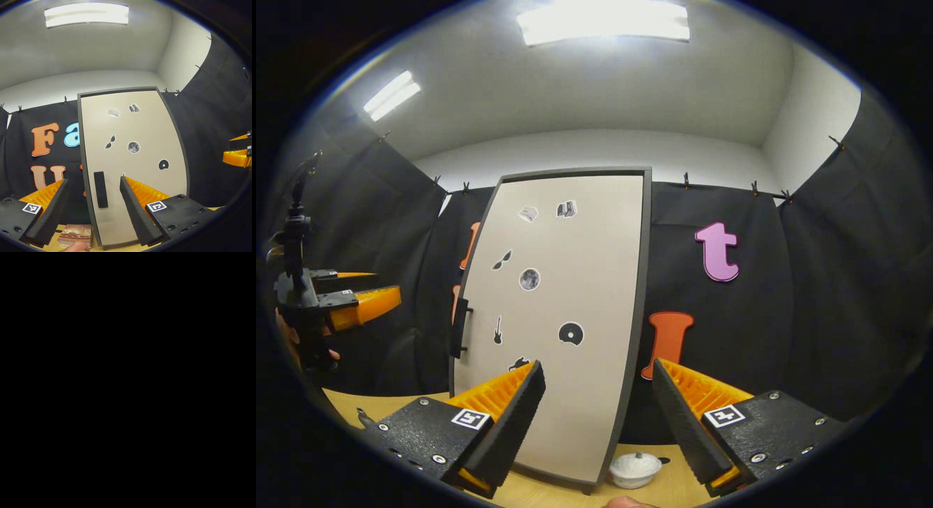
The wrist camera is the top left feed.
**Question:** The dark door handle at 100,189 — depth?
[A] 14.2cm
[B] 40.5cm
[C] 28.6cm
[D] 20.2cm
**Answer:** C

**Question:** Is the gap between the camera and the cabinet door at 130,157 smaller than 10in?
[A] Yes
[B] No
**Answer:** B

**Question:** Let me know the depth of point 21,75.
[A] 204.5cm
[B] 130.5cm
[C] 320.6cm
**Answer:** B

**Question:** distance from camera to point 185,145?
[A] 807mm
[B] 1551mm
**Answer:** A

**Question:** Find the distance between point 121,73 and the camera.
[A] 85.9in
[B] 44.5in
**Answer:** A

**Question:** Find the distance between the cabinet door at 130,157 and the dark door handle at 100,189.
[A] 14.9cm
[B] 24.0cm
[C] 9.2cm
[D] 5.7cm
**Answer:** A

